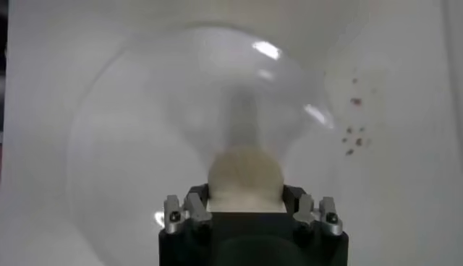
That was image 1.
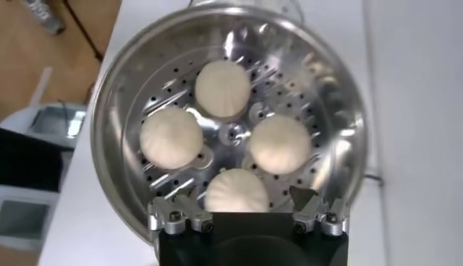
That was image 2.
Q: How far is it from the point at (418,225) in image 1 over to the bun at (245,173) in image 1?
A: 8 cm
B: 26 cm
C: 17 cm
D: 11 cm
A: B
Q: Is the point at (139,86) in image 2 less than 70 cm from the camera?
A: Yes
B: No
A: A
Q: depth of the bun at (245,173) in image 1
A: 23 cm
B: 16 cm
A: A
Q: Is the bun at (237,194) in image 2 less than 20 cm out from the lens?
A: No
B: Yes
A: A
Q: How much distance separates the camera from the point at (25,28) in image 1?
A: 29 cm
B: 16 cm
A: A
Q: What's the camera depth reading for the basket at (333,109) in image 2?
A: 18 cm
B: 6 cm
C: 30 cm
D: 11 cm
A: C
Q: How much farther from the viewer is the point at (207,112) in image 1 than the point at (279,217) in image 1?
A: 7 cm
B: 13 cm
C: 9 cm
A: B
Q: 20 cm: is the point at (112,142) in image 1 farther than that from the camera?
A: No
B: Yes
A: B
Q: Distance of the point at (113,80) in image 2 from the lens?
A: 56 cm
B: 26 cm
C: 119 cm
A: B
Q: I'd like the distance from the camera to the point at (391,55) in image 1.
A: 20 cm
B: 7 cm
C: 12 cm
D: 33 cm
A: D
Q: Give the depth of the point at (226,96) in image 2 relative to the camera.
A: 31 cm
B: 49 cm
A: A
